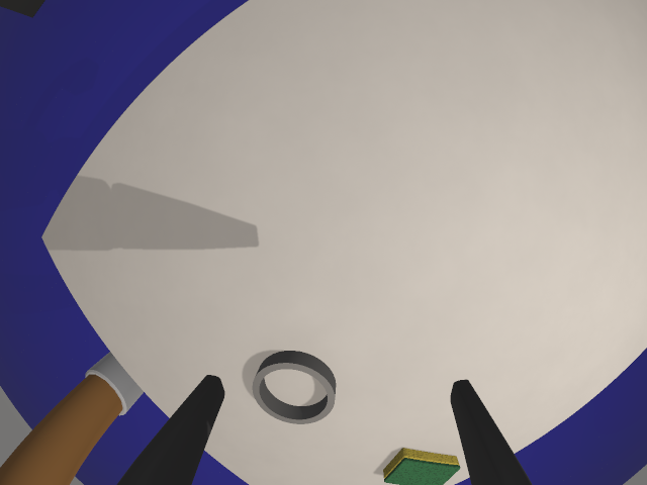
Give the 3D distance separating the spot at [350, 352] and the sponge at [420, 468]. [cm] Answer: about 21.2 cm
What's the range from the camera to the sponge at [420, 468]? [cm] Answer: about 31.6 cm
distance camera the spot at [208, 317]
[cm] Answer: about 31.7 cm
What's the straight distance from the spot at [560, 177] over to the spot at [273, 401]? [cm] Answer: about 41.1 cm
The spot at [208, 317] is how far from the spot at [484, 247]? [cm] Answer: about 30.2 cm
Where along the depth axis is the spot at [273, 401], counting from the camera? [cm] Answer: about 32.5 cm
